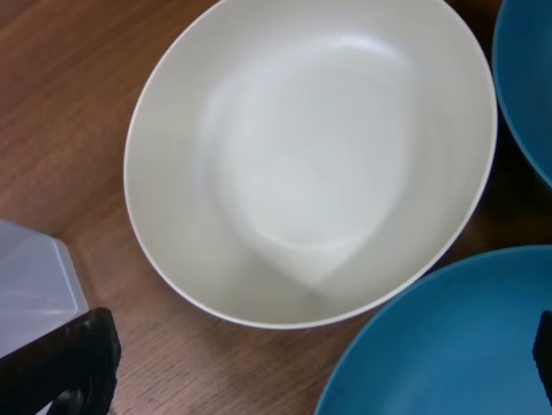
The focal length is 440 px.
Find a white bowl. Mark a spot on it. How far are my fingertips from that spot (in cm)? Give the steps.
Where the fingertips would meet: at (337, 331), depth ≈ 9.5 cm
White bowl: at (313, 127), depth ≈ 27.7 cm
Forward = object depth - fingertip depth = 27.7 - 9.5 = 18.2 cm
Right of the fingertips ≈ -1.6 cm
Down from the fingertips ≈ -6.2 cm
Distance = sqrt(forward^2 + right^2 + down^2) = sqrt(18.2^2 + (-1.6)^2 + (-6.2)^2) = 19.3 cm
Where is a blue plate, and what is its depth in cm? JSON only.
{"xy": [439, 359], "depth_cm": 20.6}
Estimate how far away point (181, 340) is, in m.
0.255
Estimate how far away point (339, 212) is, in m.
0.254
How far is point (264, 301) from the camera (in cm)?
22.0
